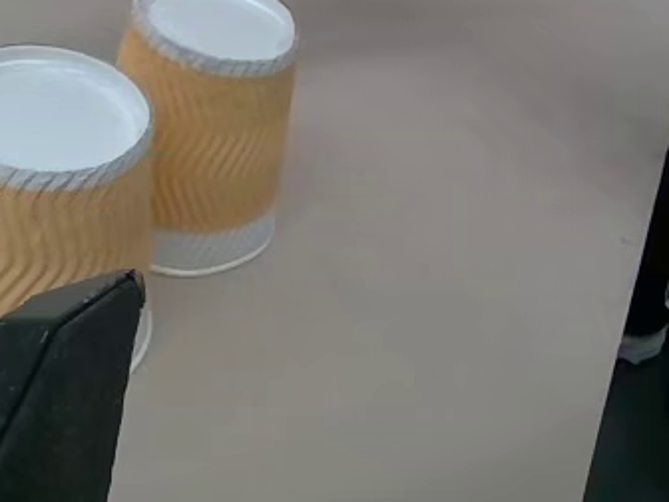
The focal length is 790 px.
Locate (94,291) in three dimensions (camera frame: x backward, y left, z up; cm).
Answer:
(-9.1, 2.8, -0.5)

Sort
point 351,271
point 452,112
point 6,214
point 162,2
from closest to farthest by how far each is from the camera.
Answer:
point 6,214
point 162,2
point 351,271
point 452,112

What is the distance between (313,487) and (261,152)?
0.358 feet

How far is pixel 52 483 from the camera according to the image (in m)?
0.073

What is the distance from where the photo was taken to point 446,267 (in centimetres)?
33.0

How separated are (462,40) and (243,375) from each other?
11.02 inches

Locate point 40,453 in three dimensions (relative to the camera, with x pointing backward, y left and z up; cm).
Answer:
(-7.1, 2.6, -1.8)

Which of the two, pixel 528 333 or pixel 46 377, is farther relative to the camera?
pixel 528 333

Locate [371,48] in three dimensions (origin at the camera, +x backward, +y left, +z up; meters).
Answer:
(-0.430, -0.020, 0.111)

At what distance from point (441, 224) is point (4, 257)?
7.99 inches

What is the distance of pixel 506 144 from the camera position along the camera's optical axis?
0.405 meters

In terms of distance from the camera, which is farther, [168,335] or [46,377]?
[168,335]

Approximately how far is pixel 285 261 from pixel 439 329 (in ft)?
0.213

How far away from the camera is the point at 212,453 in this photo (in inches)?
9.58

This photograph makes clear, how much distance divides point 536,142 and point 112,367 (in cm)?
35.6

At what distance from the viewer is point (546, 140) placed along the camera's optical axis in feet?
1.372

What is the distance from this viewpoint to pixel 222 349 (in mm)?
271

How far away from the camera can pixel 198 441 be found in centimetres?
24.5

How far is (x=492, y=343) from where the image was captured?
0.309 metres

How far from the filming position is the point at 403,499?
0.826 feet

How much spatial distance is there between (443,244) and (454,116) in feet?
0.321

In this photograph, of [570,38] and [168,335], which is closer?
[168,335]

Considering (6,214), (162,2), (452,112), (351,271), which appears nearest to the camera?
(6,214)
